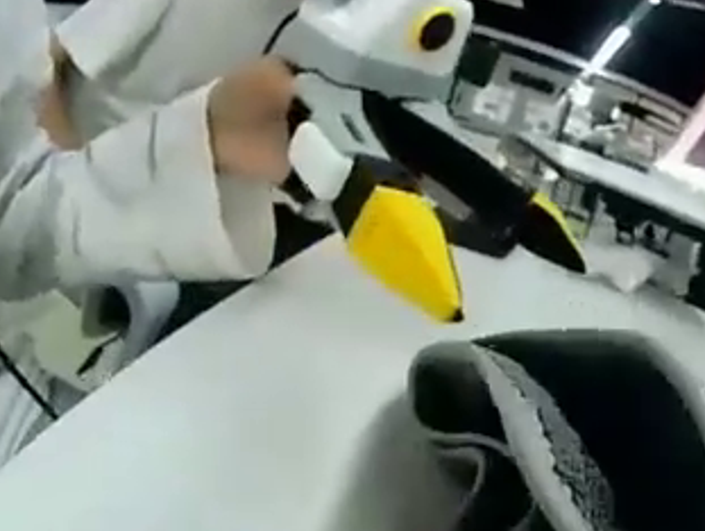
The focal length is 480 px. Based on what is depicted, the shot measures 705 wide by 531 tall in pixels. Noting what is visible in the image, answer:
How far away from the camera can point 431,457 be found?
0.611 ft

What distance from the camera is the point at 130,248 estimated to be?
284 millimetres

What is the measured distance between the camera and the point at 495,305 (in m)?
0.360

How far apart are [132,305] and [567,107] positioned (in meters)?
6.537

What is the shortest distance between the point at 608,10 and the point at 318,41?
211.52 inches

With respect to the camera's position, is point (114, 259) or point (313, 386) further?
point (114, 259)

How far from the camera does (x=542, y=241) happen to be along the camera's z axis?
252 millimetres

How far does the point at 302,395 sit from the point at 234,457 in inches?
1.95

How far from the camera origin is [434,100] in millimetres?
264

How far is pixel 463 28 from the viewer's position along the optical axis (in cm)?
22.6

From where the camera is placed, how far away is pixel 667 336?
15.97 inches

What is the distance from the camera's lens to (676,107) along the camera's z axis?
4.949m

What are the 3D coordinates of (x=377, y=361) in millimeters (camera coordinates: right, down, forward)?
(13, 50, 247)

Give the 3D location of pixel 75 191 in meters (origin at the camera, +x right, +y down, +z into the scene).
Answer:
(-0.183, -0.058, 0.281)

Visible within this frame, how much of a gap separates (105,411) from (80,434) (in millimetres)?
16

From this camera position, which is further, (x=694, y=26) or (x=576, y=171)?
(x=694, y=26)

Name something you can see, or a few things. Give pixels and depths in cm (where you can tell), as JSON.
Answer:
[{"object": "hem", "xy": [556, 491]}, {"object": "pale sleeve", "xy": [109, 212], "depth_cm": 27.9}]
